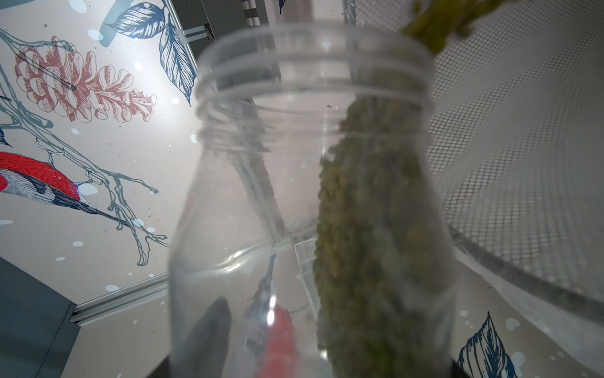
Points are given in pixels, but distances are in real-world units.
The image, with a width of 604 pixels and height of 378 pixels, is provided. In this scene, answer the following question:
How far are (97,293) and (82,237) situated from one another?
0.19 metres

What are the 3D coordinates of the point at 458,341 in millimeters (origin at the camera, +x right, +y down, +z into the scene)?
(297, 276, 398)

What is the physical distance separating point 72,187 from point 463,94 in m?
0.62

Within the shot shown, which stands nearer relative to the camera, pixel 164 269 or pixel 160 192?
pixel 160 192

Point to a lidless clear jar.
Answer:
[311, 196]

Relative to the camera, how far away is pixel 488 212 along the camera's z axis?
0.13 m

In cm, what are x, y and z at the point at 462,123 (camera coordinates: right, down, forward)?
(12.9, -4.6, 16.9)

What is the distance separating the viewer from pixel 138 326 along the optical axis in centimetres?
52.1

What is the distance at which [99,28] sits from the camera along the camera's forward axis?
29.9 cm

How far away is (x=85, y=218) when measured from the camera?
440 millimetres

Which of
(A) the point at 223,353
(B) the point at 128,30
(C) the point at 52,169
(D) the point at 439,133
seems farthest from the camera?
(C) the point at 52,169

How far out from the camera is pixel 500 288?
10.0cm

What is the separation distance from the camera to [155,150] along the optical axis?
0.41m

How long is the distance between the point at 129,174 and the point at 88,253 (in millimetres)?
235

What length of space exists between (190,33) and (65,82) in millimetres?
220

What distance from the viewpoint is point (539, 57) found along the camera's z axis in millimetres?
182

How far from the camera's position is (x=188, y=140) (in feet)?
1.36

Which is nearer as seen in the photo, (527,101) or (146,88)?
(527,101)
